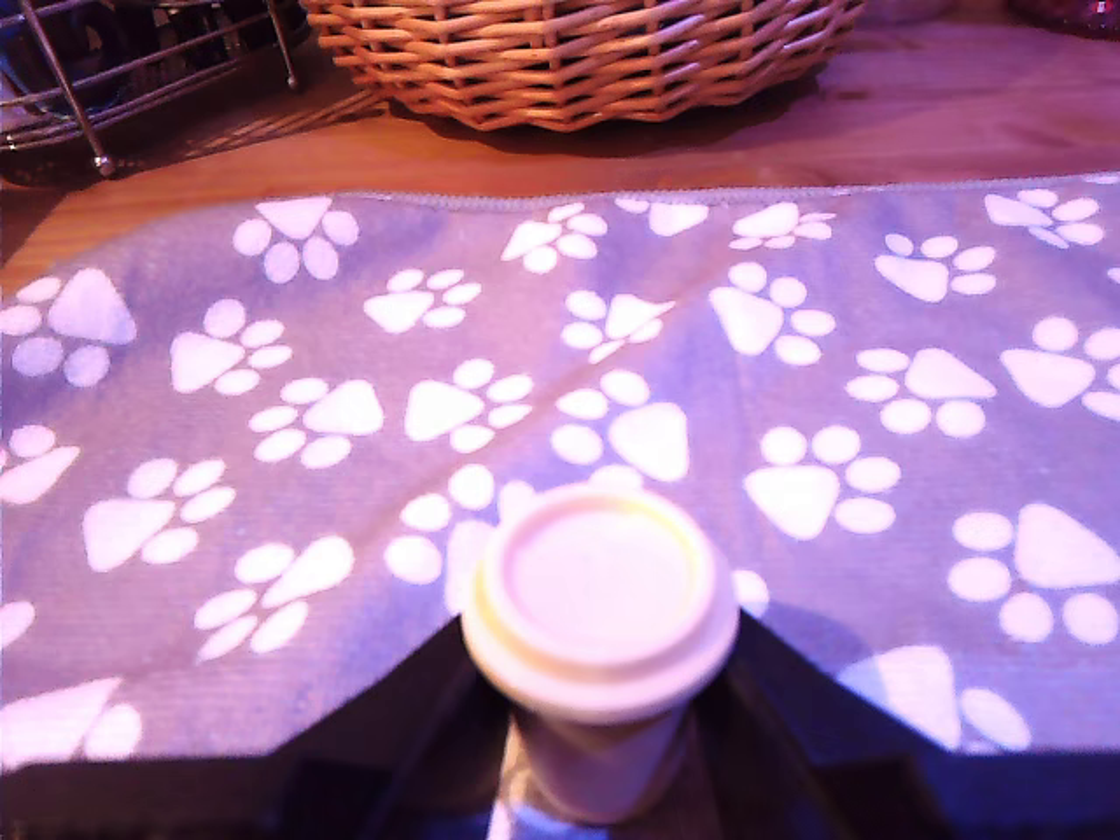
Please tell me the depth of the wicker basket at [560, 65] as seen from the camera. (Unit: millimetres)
265 mm

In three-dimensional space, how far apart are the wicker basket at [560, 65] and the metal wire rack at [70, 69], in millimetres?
184 mm

